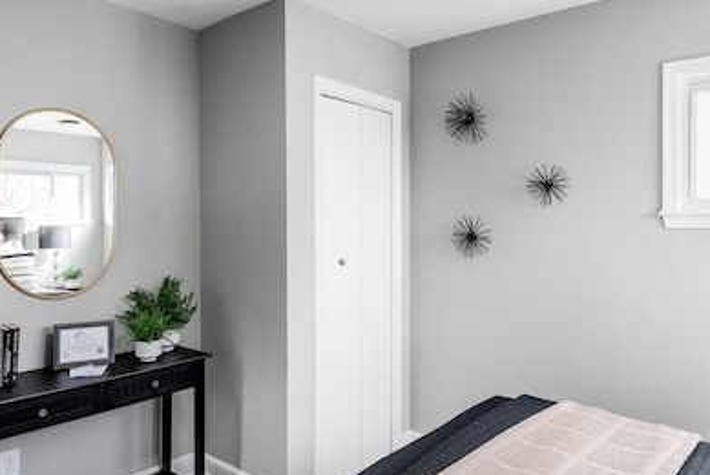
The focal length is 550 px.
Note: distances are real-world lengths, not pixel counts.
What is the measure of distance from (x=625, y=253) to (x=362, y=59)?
1726mm

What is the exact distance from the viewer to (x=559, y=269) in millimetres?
2925

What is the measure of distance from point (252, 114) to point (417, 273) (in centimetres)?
145

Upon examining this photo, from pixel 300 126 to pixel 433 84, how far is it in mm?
1078

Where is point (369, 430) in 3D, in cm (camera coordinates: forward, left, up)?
(325, -8, -111)

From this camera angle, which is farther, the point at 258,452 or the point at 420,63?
the point at 420,63

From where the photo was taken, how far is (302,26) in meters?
2.73

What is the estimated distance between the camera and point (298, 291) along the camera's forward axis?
2759 mm

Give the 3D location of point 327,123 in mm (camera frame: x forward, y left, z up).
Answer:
(2928, 147, 612)

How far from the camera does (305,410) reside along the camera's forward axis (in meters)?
2.81

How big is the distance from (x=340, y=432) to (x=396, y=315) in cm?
77

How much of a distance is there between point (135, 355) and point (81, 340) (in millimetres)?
262

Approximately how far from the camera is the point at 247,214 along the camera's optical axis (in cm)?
288

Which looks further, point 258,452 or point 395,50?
point 395,50

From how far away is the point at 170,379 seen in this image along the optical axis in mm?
2610

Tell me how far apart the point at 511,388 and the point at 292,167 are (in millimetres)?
1721

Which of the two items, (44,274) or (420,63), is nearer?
(44,274)

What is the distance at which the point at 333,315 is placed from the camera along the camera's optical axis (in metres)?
2.99

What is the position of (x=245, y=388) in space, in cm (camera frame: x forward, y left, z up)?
(291, 57, -78)

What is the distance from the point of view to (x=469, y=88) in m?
3.23

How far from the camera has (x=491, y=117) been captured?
10.3 feet
